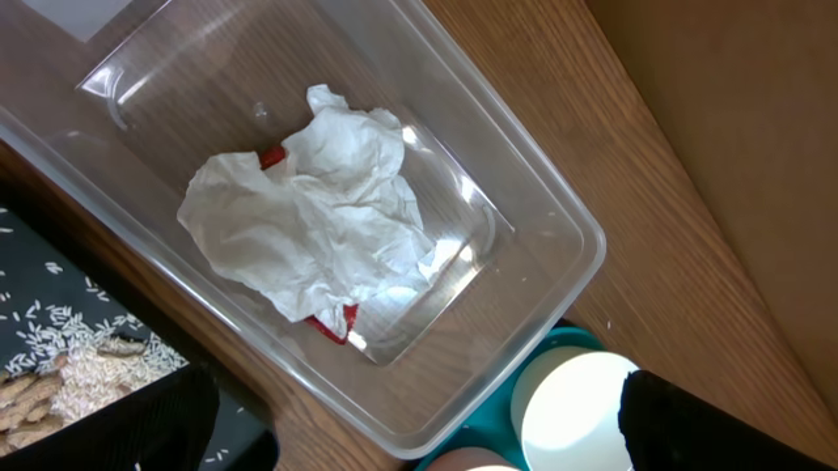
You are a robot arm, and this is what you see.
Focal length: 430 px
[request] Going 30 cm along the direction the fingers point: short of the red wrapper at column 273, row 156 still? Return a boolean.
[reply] False
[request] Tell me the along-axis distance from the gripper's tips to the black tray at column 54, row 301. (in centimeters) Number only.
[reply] 15.8
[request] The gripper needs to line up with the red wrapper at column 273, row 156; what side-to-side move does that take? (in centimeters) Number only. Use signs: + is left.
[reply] +9.5
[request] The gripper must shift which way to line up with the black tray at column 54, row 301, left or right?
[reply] left
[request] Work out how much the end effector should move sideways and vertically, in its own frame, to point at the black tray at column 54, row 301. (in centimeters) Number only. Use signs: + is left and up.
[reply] +24.0, -8.8
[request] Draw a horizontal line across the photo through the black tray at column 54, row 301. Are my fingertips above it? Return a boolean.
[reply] False
